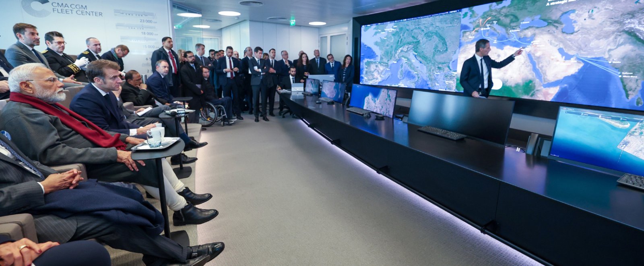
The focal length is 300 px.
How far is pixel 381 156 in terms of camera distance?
2.79m

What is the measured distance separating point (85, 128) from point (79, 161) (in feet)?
1.07

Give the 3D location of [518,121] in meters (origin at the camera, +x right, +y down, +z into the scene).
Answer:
(3.24, -0.19, 4.95)

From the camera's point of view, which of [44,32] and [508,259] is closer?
[508,259]

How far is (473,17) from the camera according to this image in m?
5.35

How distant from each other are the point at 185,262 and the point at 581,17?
5243mm

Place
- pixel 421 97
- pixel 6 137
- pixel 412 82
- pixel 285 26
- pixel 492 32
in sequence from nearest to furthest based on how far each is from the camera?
pixel 6 137
pixel 421 97
pixel 492 32
pixel 412 82
pixel 285 26

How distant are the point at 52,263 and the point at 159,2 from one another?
6.54 m

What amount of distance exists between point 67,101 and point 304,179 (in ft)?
8.14

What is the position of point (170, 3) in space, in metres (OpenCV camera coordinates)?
(-3.22, -2.75, 6.37)

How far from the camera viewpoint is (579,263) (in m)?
1.35

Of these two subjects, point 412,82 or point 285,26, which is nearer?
point 412,82

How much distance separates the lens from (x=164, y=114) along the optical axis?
3.25 meters

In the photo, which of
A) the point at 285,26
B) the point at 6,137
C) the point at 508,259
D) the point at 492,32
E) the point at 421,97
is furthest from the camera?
the point at 285,26

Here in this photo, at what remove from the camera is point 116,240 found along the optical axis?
1464 mm

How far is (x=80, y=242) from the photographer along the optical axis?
49.0 inches

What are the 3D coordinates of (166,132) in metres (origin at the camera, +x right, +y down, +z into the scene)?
(-1.90, -0.01, 3.66)

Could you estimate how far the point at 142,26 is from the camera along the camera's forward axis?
6199 millimetres

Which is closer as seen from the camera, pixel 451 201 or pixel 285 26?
pixel 451 201

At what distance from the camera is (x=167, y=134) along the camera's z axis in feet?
12.0

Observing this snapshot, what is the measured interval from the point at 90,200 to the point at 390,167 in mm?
2142

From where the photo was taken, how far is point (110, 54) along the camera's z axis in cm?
511

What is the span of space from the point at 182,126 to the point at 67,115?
10.2 feet
